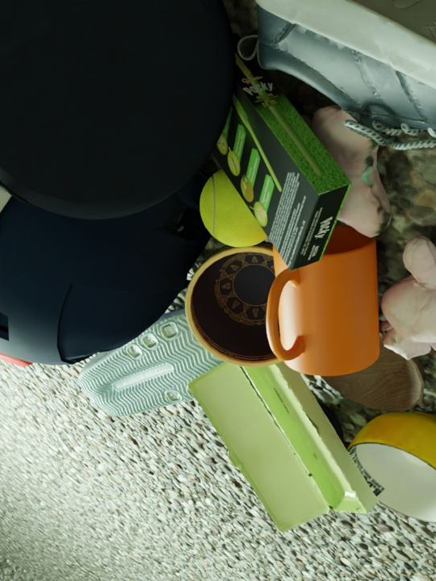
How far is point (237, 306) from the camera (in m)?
0.62
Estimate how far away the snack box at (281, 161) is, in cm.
50.8
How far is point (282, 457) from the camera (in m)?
0.71
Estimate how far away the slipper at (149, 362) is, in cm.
82.4
